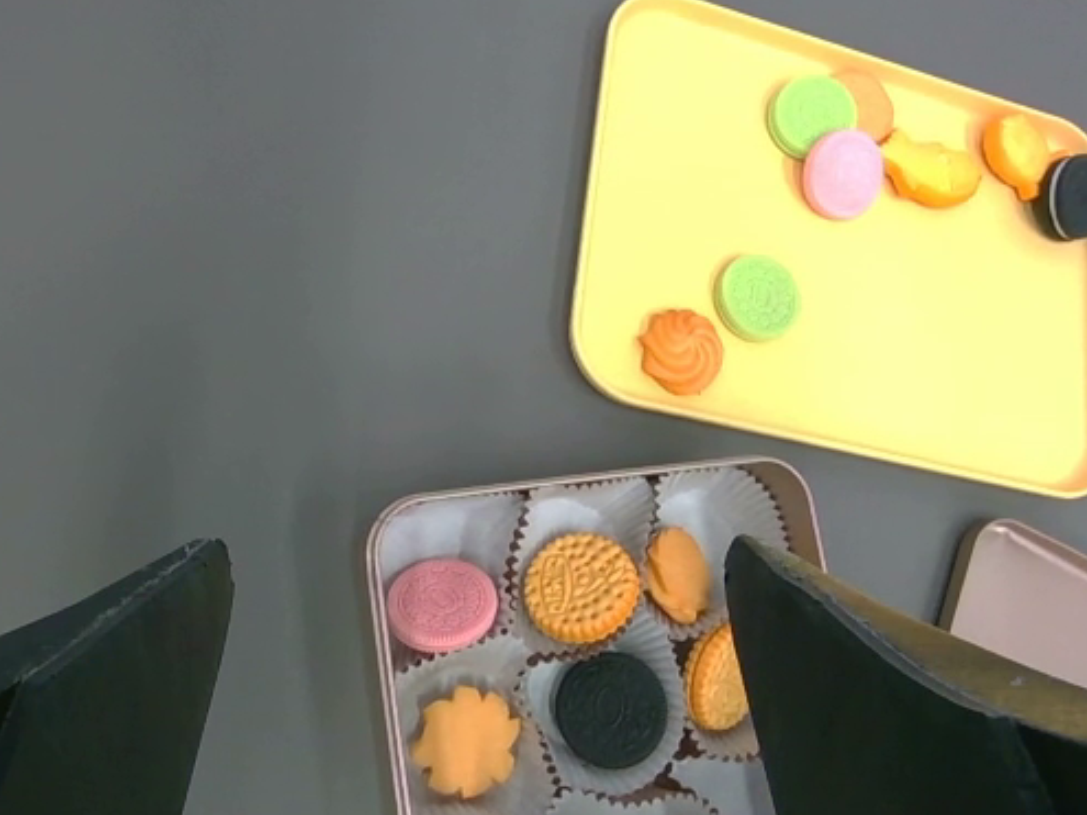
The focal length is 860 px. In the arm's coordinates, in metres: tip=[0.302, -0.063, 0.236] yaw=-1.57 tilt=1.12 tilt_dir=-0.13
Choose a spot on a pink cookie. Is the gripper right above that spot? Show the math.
Pink cookie: pixel (442, 603)
Spot straight below the gripper: (347, 615)
Error right in the picture ≈ 0.035 m
Error up in the picture ≈ 0.004 m
Picture right, in the arm's axes = (cos(yaw), sin(yaw)) = (cos(-1.57), sin(-1.57)) = (0.001, -1.000)
Picture up, in the arm's axes = (-sin(yaw), cos(yaw)) = (1.000, 0.001)
Move = error right * picture right + error up * picture up = 0.035 * (0.001, -1.000) + 0.004 * (1.000, 0.001) = (0.004, -0.035) m
Target = tip + move = (0.302, -0.063) + (0.004, -0.035) = (0.306, -0.098) m
Length of the move = sqrt(0.004^2 + (-0.035)^2) = 0.035 m
Lined up (within 0.02 m)? 0.035 >= 0.02, so no
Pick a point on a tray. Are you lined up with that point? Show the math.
Tray: pixel (901, 339)
Spot straight below the gripper: (347, 615)
Error right in the picture ≈ 0.282 m
Error up in the picture ≈ 0.143 m
Picture right, in the arm's axes = (cos(yaw), sin(yaw)) = (cos(-1.57), sin(-1.57)) = (0.001, -1.000)
Picture up, in the arm's axes = (-sin(yaw), cos(yaw)) = (1.000, 0.001)
Move = error right * picture right + error up * picture up = 0.282 * (0.001, -1.000) + 0.143 * (1.000, 0.001) = (0.143, -0.282) m
Target = tip + move = (0.302, -0.063) + (0.143, -0.282) = (0.445, -0.345) m
Length of the move = sqrt(0.143^2 + (-0.282)^2) = 0.316 m
Lined up (within 0.02 m)? 0.316 >= 0.02, so no
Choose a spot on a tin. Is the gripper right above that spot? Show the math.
Tin: pixel (378, 581)
Spot straight below the gripper: (347, 615)
Error right in the picture ≈ 0.009 m
Error up in the picture ≈ 0.012 m
Picture right, in the arm's axes = (cos(yaw), sin(yaw)) = (cos(-1.57), sin(-1.57)) = (0.001, -1.000)
Picture up, in the arm's axes = (-sin(yaw), cos(yaw)) = (1.000, 0.001)
Move = error right * picture right + error up * picture up = 0.009 * (0.001, -1.000) + 0.012 * (1.000, 0.001) = (0.012, -0.009) m
Target = tip + move = (0.302, -0.063) + (0.012, -0.009) = (0.314, -0.072) m
Length of the move = sqrt(0.012^2 + (-0.009)^2) = 0.015 m
Lined up (within 0.02 m)? 0.015 < 0.02, so yes
